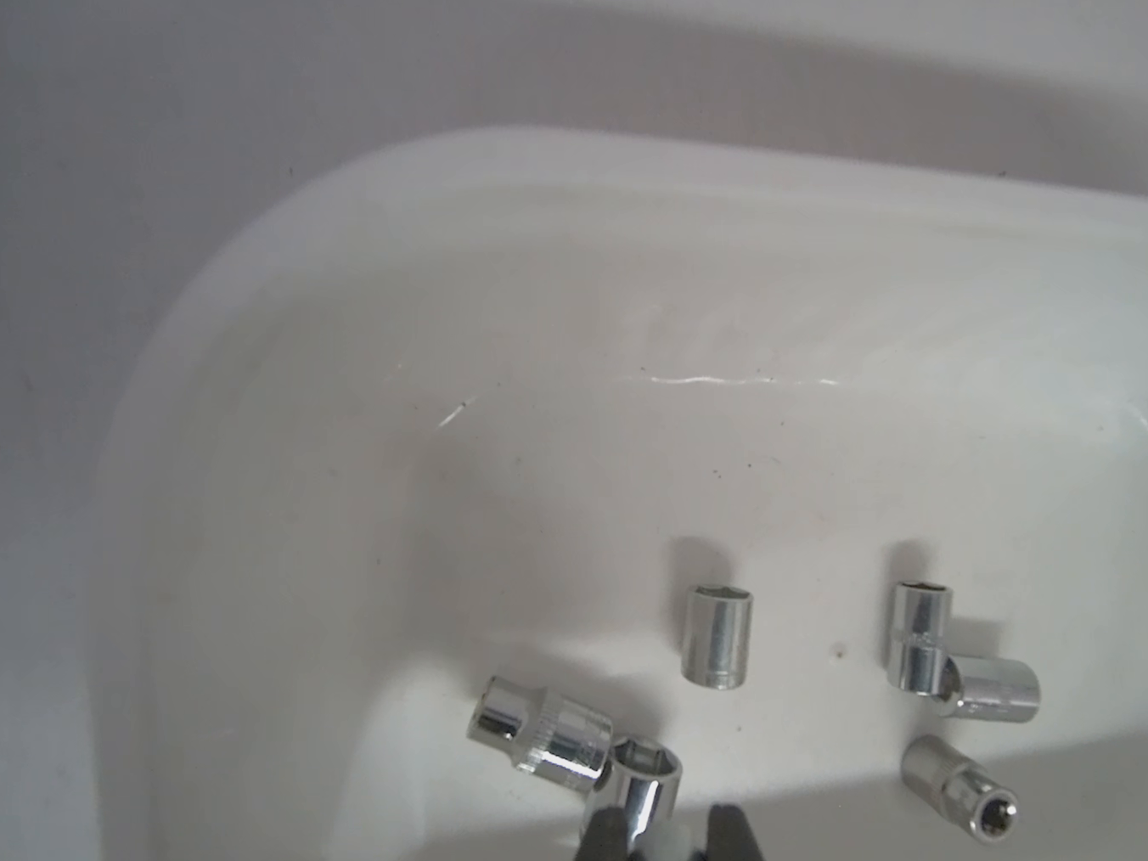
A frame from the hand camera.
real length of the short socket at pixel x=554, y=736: 0.03 m.
